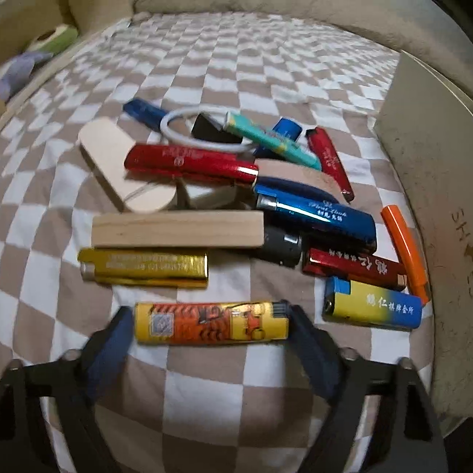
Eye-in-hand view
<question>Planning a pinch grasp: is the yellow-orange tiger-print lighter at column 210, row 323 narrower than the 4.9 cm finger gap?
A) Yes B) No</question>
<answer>A</answer>
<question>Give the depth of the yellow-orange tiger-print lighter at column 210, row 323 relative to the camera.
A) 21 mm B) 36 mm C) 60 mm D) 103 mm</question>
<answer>D</answer>
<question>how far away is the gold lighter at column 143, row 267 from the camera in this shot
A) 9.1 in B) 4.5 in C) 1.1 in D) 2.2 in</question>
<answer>B</answer>
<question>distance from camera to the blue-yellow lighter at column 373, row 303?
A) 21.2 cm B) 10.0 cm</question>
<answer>B</answer>
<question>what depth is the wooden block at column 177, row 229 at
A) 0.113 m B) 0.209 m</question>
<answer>A</answer>
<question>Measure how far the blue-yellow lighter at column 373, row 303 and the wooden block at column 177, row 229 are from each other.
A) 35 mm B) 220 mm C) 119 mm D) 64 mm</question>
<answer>C</answer>
